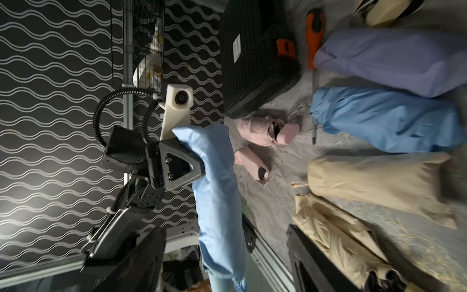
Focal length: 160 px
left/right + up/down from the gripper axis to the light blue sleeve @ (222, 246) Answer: left: 0.5 centimetres, down: 10.0 centimetres
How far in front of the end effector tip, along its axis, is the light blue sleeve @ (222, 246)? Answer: around 5.9 centimetres
